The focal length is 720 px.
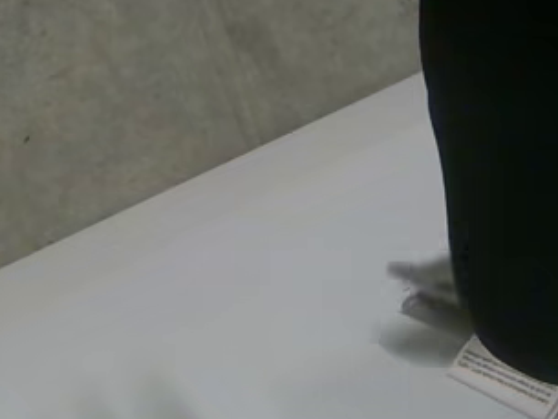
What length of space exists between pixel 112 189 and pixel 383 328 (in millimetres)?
415

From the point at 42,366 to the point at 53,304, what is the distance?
0.323 feet

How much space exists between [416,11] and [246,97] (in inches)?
8.43

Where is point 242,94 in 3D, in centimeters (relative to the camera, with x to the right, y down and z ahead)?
(-3.8, -11.5, 72.2)

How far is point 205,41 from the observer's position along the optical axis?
0.698 m

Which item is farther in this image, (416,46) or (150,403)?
(416,46)

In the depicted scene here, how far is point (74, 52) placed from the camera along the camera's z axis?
25.44 inches

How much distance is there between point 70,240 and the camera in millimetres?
650

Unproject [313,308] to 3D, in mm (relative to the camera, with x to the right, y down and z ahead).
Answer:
(16, 50, 366)

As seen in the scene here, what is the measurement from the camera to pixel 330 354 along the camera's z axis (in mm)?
324

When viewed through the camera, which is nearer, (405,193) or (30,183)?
(405,193)

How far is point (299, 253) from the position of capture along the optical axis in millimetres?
436

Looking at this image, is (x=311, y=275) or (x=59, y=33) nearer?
(x=311, y=275)

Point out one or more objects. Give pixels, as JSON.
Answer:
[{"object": "white label", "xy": [511, 381]}]

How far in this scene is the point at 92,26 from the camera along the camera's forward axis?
649mm

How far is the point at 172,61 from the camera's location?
687 mm

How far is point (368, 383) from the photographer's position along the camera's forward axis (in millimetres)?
295

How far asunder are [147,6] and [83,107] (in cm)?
11.2
